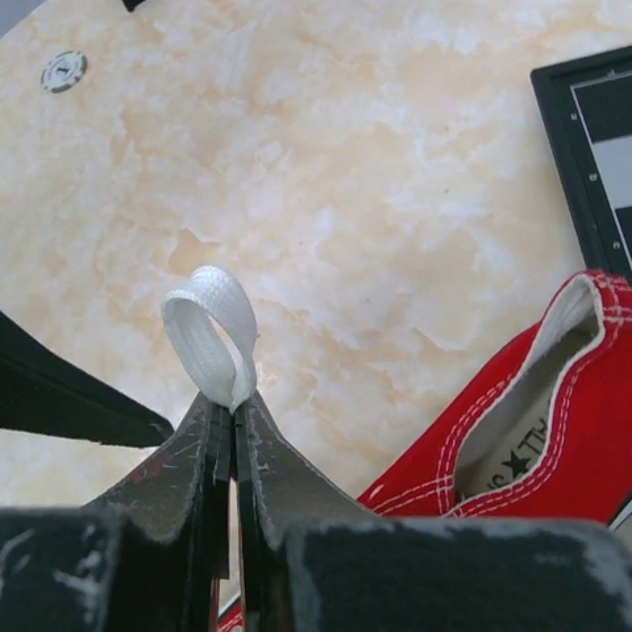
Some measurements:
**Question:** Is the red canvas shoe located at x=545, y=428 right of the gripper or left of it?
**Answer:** Right.

